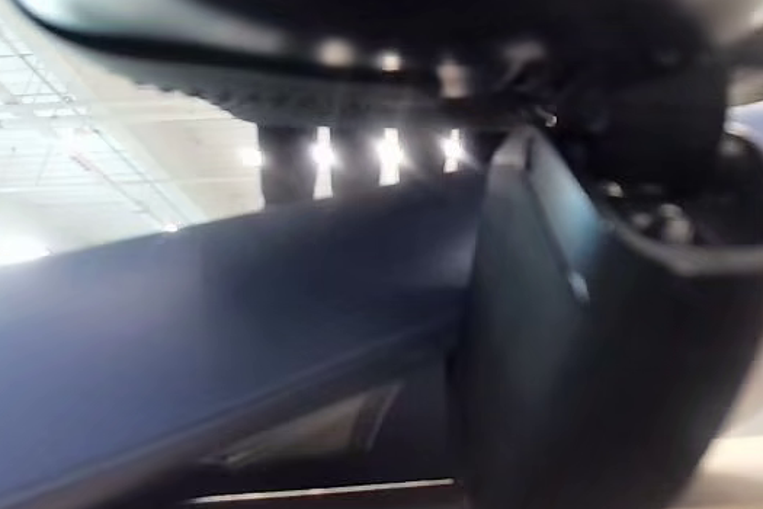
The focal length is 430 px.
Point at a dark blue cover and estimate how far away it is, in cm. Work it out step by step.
Position in the image: (180, 336)
Edge pixels: (175, 232), (222, 447)
Apparent size = sqrt((222 - 175)^2 + (447 - 232)^2) = 220 px
True size ≈ 3.5 cm
Depth = focal length * true size / apparent size = 430 * 3.5 / 220 = 6.8 cm
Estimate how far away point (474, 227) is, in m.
0.080
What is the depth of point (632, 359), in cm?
4.6
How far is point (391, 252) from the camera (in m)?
0.076
